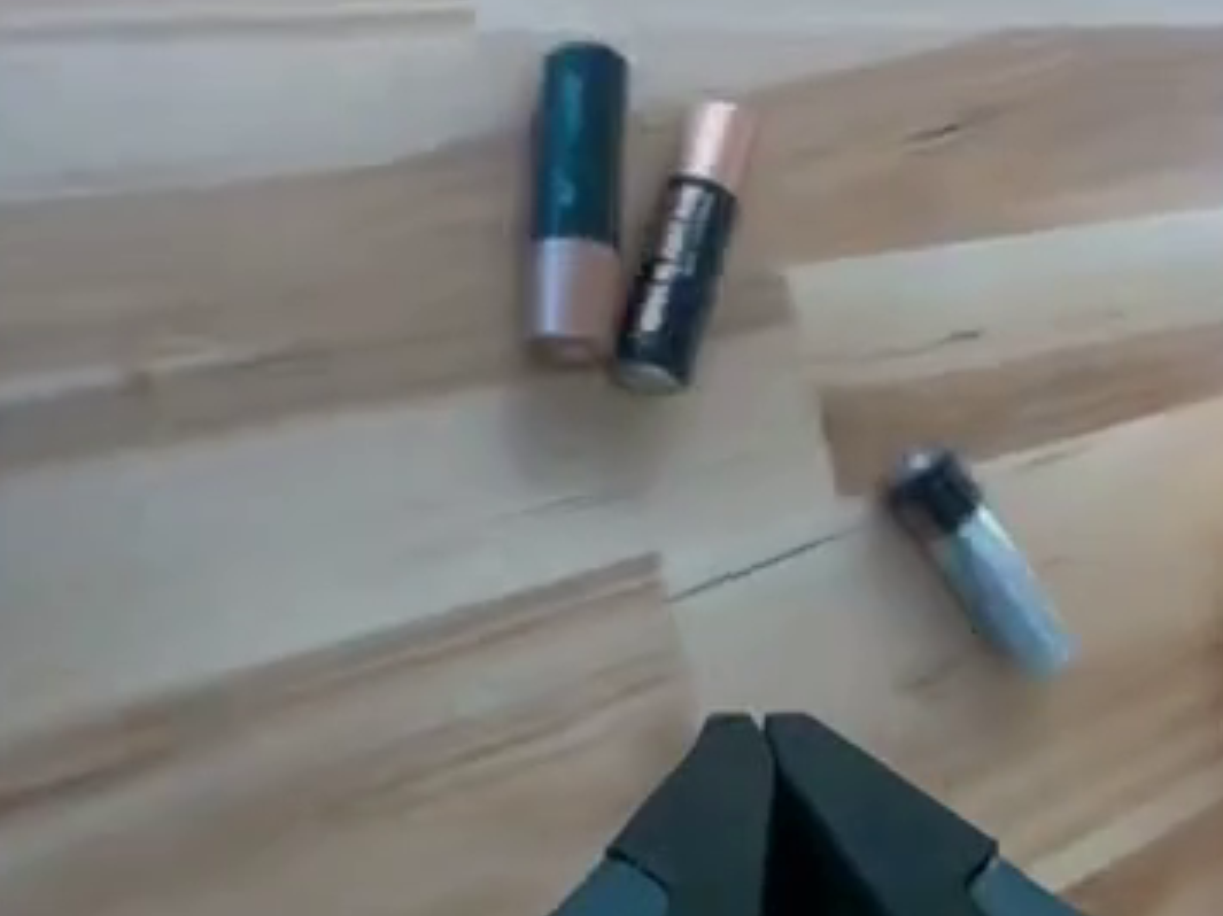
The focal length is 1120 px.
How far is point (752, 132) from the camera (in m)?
0.19
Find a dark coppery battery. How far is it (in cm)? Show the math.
Pixel: (694, 218)
Edges: (646, 391), (723, 105)
Size in pixels = sqrt((723 - 646)^2 + (391 - 105)^2) = 296 px
Actual size: about 5.1 cm
Depth = focal length * actual size / size in pixels = 1120 * 5.1 / 296 = 19.3 cm
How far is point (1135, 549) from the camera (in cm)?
24.2
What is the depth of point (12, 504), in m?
0.14
